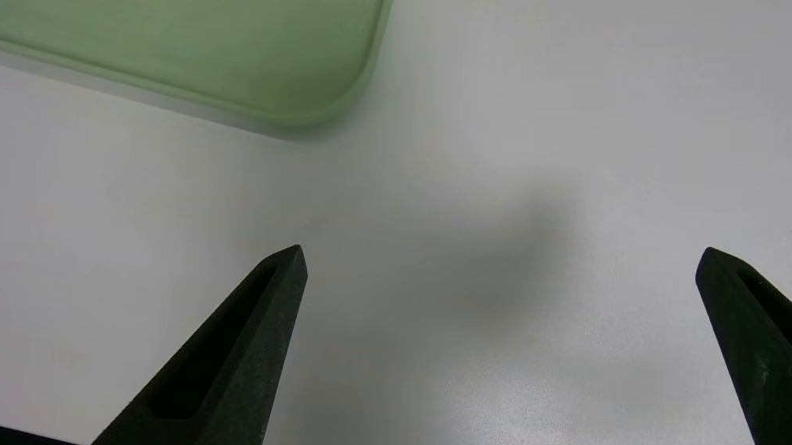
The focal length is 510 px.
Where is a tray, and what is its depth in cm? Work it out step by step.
Position in the image: (278, 72)
Edges: (13, 68), (373, 68)
Size in the image = 373 − 13 = 360 px
Actual size ≈ 14.4 cm
Depth = focal length × actual size / size in the image = 510 × 14.4 / 360 = 20.4 cm
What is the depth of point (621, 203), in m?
0.215
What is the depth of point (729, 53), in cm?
21.9
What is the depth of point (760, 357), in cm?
8.9
